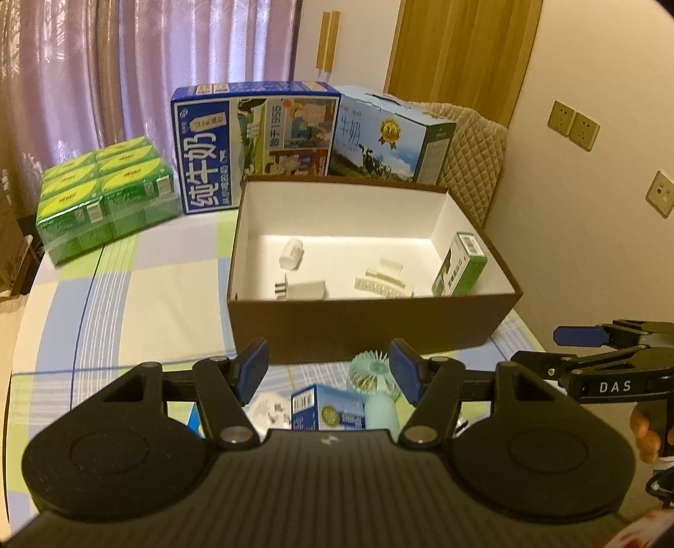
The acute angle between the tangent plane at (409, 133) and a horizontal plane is 90°.
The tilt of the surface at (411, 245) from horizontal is 5°.
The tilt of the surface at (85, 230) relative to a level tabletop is 90°.
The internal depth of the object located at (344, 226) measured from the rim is 114 mm.
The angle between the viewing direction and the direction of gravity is 46°.
